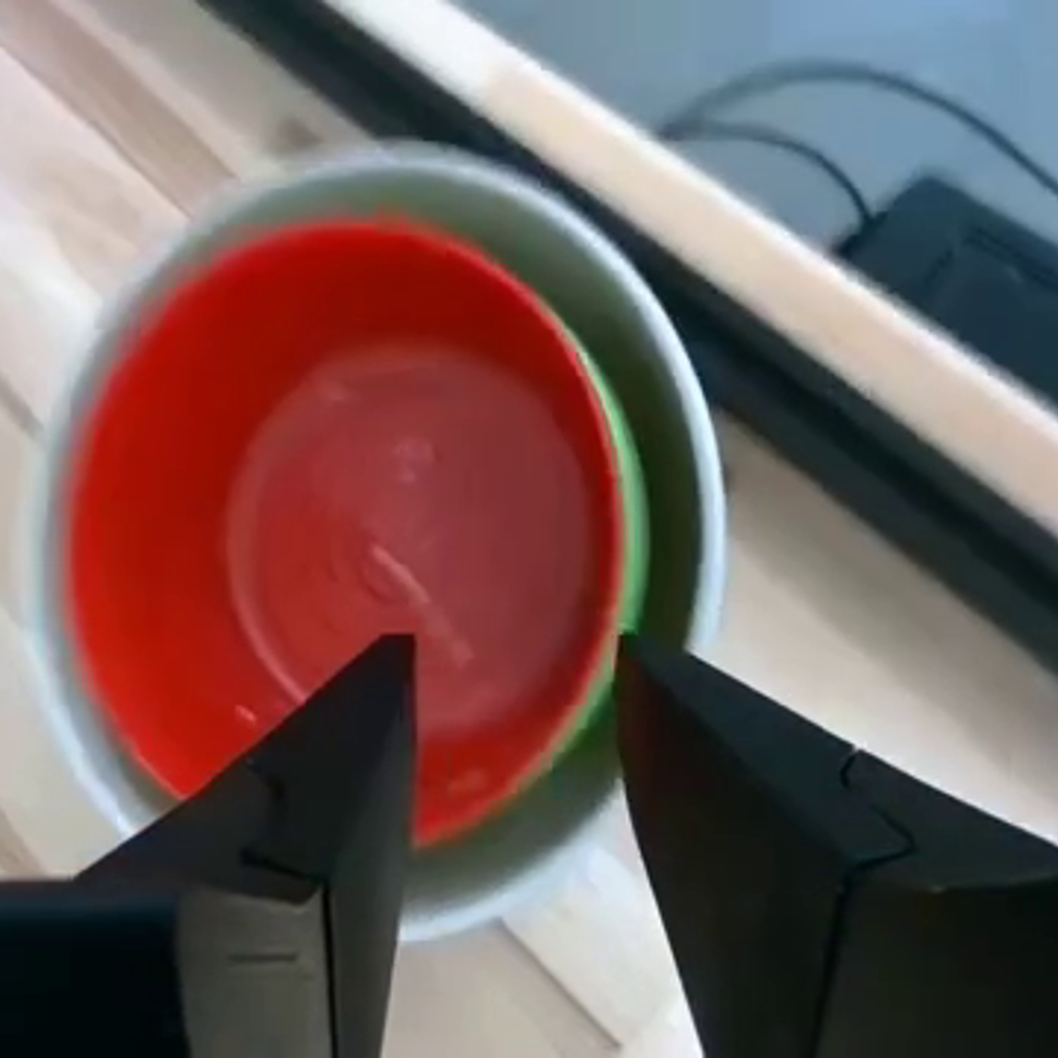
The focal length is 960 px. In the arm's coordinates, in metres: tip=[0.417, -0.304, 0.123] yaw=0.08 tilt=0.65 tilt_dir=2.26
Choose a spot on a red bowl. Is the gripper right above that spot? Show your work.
Red bowl: pixel (345, 468)
Where the gripper would land: (707, 685)
Error right in the picture: about -0.075 m
Error up in the picture: about 0.050 m
Picture right, in the arm's axes = (cos(yaw), sin(yaw)) = (cos(0.08), sin(0.08)) = (0.997, 0.080)
Picture up, in the arm's axes = (-sin(yaw), cos(yaw)) = (-0.080, 0.997)
Move = error right * picture right + error up * picture up = -0.075 * (0.997, 0.080) + 0.050 * (-0.080, 0.997) = (-0.079, 0.044) m
Target = tip + move = (0.417, -0.304) + (-0.079, 0.044) = (0.338, -0.260) m
Length of the move = sqrt((-0.079)^2 + 0.044^2) = 0.090 m
Lined up (within 0.02 m)? 0.090 >= 0.02, so no
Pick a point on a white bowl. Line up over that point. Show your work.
White bowl: pixel (409, 180)
Where the gripper would land: (707, 685)
Error right in the picture: about -0.040 m
Error up in the picture: about 0.096 m
Picture right, in the arm's axes = (cos(yaw), sin(yaw)) = (cos(0.08), sin(0.08)) = (0.997, 0.080)
Picture up, in the arm's axes = (-sin(yaw), cos(yaw)) = (-0.080, 0.997)
Move = error right * picture right + error up * picture up = -0.040 * (0.997, 0.080) + 0.096 * (-0.080, 0.997) = (-0.048, 0.093) m
Target = tip + move = (0.417, -0.304) + (-0.048, 0.093) = (0.369, -0.211) m
Length of the move = sqrt((-0.048)^2 + 0.093^2) = 0.105 m
Lined up already (within 0.02 m)? 0.105 >= 0.02, so no
